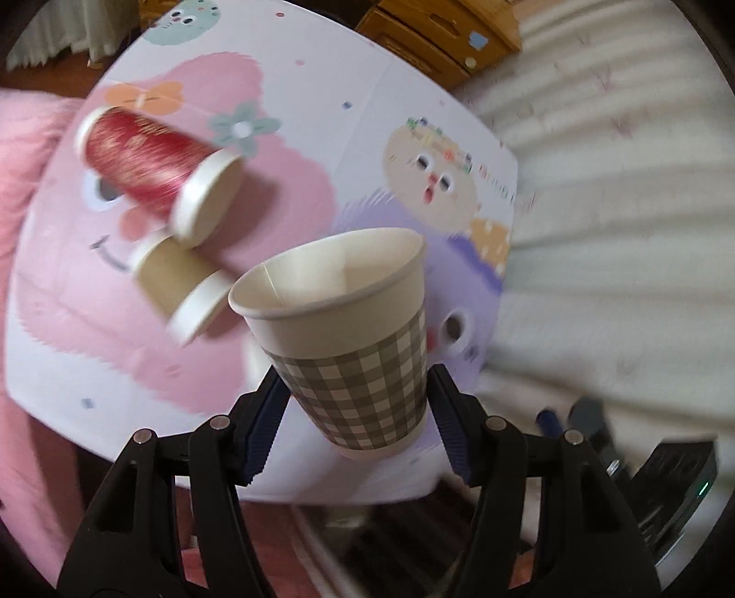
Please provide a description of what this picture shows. A black gripper is positioned around a checked cup above a surface printed with cartoon characters, on which a red and a brown cup-like object lie on their sides, with pale draped fabric to the right.
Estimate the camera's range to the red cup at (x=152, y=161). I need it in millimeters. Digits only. 149
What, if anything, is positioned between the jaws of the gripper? A checked paper cup
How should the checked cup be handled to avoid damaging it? Grip its sides gently without crushing
